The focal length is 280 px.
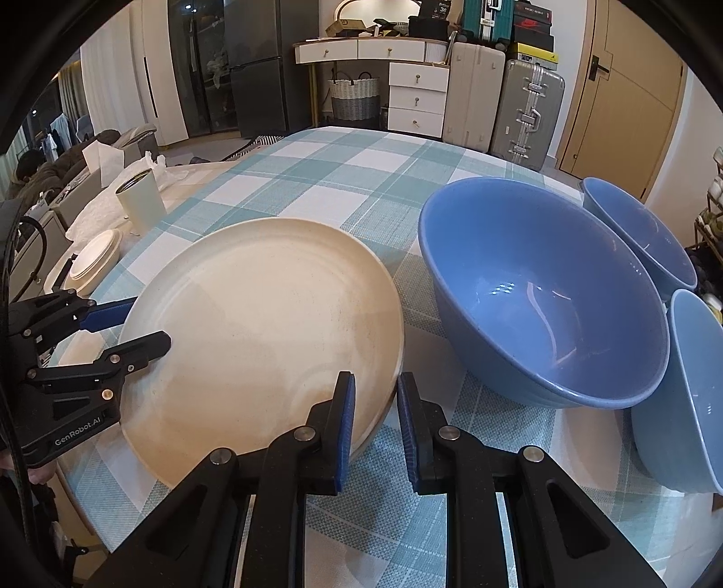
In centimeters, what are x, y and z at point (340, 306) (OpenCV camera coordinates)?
(-2.3, -0.4, 18.7)

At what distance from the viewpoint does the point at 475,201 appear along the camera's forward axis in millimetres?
185

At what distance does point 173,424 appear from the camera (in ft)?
0.444

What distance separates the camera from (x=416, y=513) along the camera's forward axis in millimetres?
134

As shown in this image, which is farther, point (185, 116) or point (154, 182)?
point (185, 116)

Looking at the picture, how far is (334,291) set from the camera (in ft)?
0.631

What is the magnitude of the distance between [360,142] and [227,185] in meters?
0.248

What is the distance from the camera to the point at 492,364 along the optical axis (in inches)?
4.43

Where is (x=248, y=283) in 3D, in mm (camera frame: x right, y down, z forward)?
(-98, -23, 199)

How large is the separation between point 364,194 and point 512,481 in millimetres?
329

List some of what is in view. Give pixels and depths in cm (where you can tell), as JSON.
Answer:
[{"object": "wooden door", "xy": [628, 91]}, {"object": "woven basket", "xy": [355, 97], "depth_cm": 156.1}, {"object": "counter", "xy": [344, 181], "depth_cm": 33.9}]

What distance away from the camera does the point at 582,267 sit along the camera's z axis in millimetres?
183

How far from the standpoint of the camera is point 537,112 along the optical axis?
117.1 centimetres

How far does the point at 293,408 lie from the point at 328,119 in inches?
95.10

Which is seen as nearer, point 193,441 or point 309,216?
point 193,441

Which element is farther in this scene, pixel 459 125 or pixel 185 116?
pixel 185 116

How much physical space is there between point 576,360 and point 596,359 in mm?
18

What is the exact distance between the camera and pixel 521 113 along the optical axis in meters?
1.232
